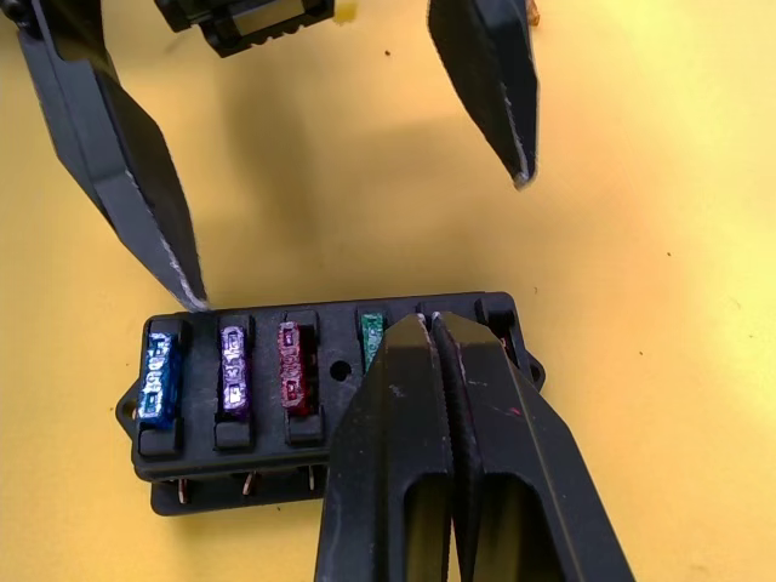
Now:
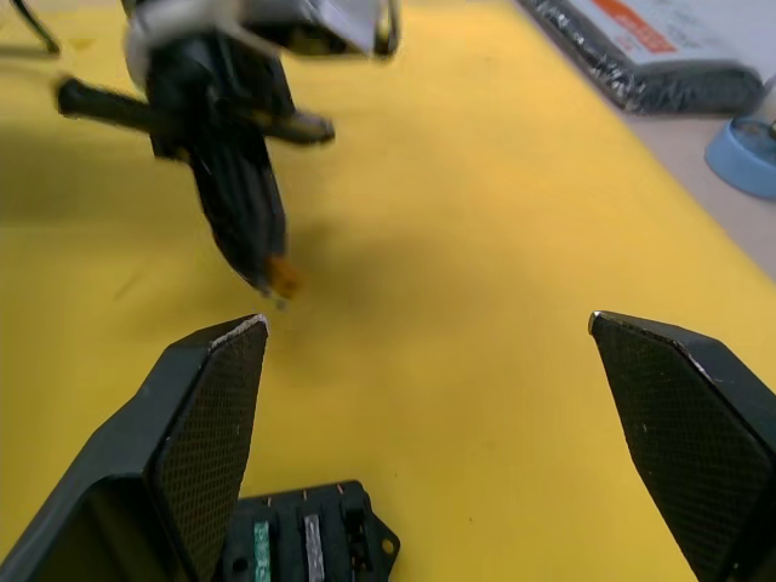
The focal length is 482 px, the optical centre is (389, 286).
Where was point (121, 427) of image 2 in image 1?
on the gripper
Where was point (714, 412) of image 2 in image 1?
on the gripper
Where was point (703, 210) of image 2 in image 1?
out of view
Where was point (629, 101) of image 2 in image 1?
out of view
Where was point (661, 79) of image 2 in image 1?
out of view
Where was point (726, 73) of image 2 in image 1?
out of view
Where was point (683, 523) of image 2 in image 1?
on the gripper
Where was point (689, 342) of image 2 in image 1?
on the gripper
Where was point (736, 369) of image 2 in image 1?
on the gripper
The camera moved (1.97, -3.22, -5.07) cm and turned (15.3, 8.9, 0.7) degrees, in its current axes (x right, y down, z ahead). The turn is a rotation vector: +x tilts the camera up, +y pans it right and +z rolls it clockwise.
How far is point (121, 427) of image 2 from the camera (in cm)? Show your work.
In image 1: it moves with the camera, so can't triangulate
Depth ≈ 6.1 cm
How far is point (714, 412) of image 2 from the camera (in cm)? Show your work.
In image 1: it moves with the camera, so can't triangulate
Depth ≈ 6.6 cm
